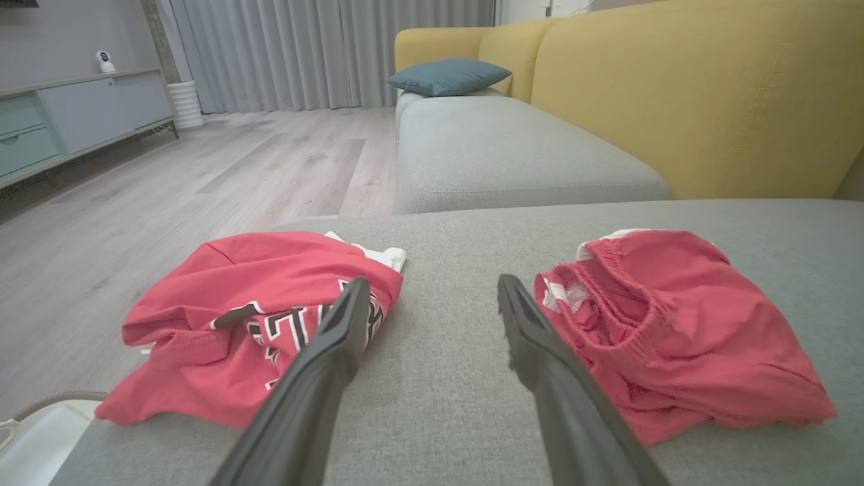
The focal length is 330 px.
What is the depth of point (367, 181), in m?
1.619
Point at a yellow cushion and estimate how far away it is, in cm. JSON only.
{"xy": [712, 83], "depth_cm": 60.3}
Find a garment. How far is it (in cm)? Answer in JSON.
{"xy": [676, 331], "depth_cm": 18.3}
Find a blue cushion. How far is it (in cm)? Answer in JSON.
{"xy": [454, 76], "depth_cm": 156.7}
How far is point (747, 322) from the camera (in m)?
0.196
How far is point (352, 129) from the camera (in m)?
2.589
